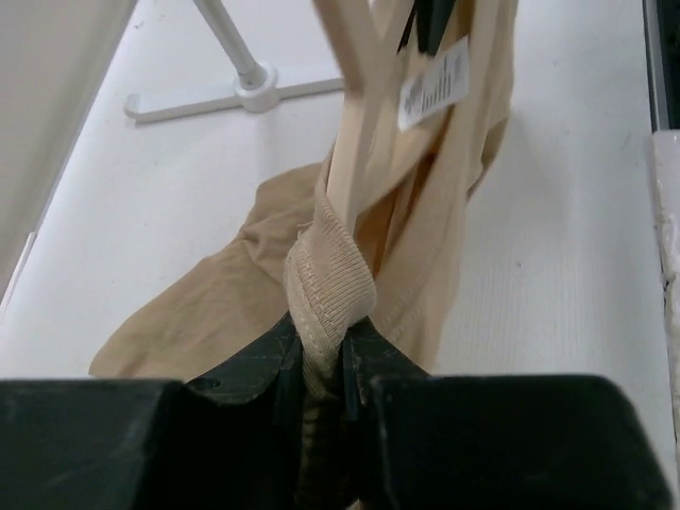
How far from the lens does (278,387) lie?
2.98 inches

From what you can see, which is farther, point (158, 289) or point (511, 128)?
point (158, 289)

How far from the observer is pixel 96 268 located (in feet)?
1.610

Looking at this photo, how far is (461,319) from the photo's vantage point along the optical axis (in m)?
0.375

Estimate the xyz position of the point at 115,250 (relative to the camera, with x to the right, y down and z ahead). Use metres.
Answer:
(-0.272, -0.013, 0.493)

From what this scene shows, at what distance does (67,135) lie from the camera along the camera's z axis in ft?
1.946

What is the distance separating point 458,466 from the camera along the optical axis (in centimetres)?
2.9

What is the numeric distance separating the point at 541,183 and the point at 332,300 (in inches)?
14.40

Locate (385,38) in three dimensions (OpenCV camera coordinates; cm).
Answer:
(1.3, -6.8, 12.6)

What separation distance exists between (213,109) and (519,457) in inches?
22.48

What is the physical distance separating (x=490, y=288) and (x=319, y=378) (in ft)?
1.022

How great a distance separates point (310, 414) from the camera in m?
0.099

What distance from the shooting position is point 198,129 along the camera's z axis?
1.733 ft

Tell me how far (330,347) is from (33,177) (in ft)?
2.089

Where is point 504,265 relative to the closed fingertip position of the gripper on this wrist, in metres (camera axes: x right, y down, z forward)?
(0.154, -0.012, 0.233)

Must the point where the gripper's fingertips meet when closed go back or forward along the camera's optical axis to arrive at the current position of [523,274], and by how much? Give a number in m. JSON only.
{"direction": "forward", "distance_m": 0.226}

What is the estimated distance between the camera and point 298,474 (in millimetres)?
102

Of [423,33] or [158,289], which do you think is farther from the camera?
[158,289]

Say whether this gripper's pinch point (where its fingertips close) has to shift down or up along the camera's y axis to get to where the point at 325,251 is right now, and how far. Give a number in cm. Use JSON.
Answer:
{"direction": "up", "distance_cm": 1.9}

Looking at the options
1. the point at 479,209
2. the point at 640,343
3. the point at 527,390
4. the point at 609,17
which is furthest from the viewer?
the point at 609,17

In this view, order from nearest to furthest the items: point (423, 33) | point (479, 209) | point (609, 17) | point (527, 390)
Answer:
point (527, 390)
point (423, 33)
point (479, 209)
point (609, 17)

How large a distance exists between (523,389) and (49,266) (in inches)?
23.91

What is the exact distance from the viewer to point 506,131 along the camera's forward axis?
0.428 meters

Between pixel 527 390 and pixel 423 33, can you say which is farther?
pixel 423 33

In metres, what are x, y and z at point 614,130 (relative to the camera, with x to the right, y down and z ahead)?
(0.266, -0.128, 0.402)

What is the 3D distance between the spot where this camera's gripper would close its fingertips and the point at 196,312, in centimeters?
30.6

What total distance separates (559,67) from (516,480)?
1.695ft
